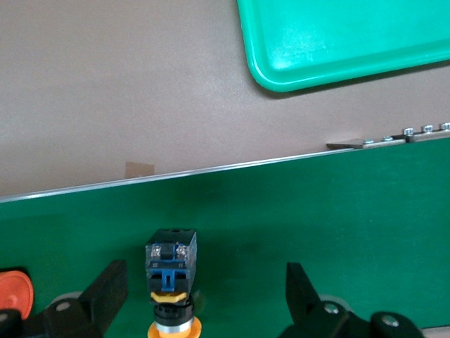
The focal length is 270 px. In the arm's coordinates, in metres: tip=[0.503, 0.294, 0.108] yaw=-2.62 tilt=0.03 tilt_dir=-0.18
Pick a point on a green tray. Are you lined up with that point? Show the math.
Green tray: at (304, 44)
Going straight down, the gripper lands at: (213, 242)
Gap right in the image ≈ 0.083 m
Gap up in the image ≈ 0.168 m
Image right, in the arm's axes = (cos(yaw), sin(yaw)) = (cos(-2.62), sin(-2.62)) = (-0.867, -0.498)
Image up, in the arm's axes = (-sin(yaw), cos(yaw)) = (0.498, -0.867)
Move = gap right × image right + gap up × image up = 0.083 × (-0.867, -0.498) + 0.168 × (0.498, -0.867) = (0.012, -0.187) m
Goal = tip + move = (0.503, 0.294) + (0.012, -0.187) = (0.515, 0.107) m
Distance to move = √(0.012² + (-0.187)²) = 0.187 m
Lined up (within 0.02 m)? 0.187 ≥ 0.02, so no
